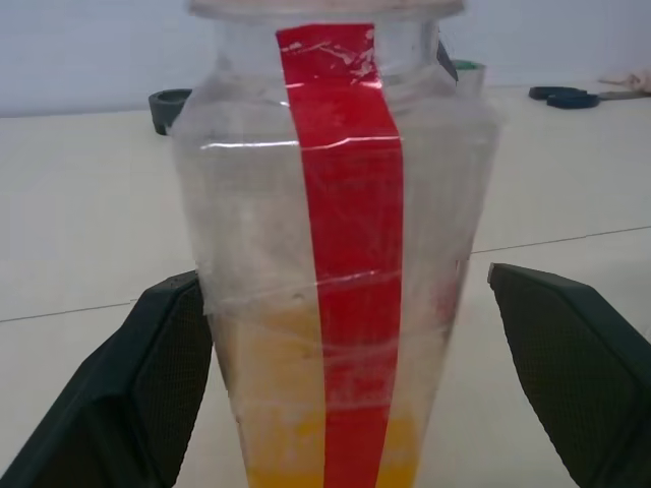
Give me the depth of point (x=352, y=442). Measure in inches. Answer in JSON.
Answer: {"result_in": 2.9}
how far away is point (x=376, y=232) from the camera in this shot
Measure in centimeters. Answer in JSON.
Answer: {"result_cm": 6.3}
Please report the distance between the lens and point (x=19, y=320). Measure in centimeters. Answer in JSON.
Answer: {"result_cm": 19.6}
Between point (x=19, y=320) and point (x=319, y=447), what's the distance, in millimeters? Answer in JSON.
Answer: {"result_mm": 193}
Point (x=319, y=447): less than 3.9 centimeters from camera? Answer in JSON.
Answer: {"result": false}
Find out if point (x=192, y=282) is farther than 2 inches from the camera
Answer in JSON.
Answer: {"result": true}
